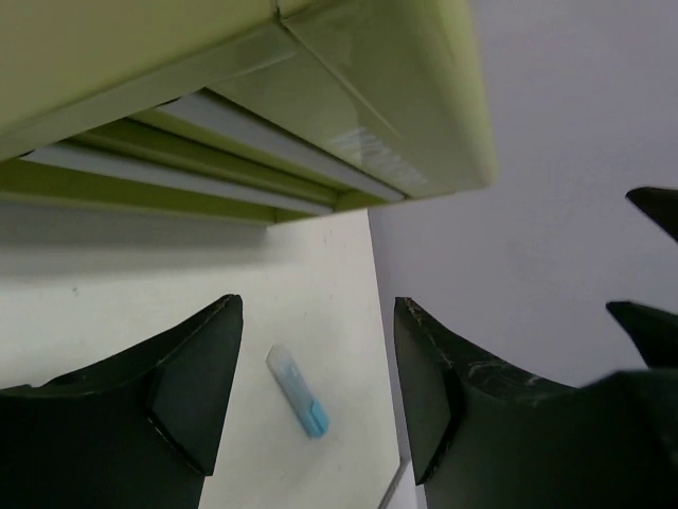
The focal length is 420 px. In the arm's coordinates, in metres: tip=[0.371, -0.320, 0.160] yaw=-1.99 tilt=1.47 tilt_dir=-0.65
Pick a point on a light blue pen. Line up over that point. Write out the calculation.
Light blue pen: at (307, 407)
Spot straight below the gripper: (48, 339)
Error right in the picture ~ 0.255 m
Error up in the picture ~ -0.009 m
Picture right, in the arm's axes = (cos(yaw), sin(yaw)) = (cos(-1.99), sin(-1.99)) = (-0.407, -0.913)
Picture up, in the arm's axes = (-sin(yaw), cos(yaw)) = (0.913, -0.407)
Move = error right * picture right + error up * picture up = 0.255 * (-0.407, -0.913) + (-0.009) * (0.913, -0.407) = (-0.112, -0.229) m
New position = tip + move = (0.371, -0.320) + (-0.112, -0.229) = (0.259, -0.549) m
Length of the move = sqrt((-0.112)**2 + (-0.229)**2) = 0.255 m
Lined up before the move (within 0.02 m)? 0.255 >= 0.02, so no
